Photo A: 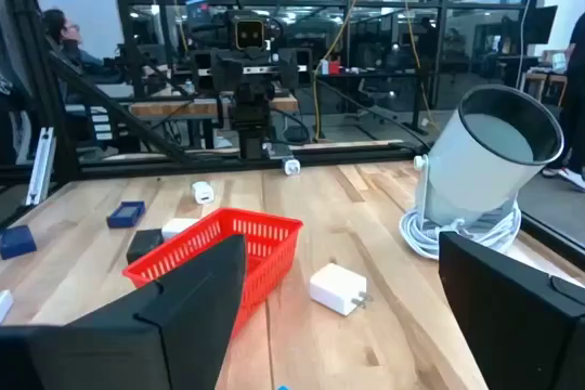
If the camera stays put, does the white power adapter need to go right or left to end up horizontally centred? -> Right.
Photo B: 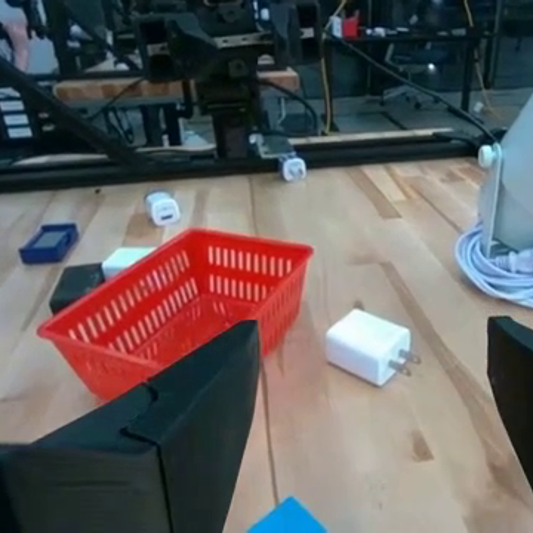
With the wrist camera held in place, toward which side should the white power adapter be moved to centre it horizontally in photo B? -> Left.
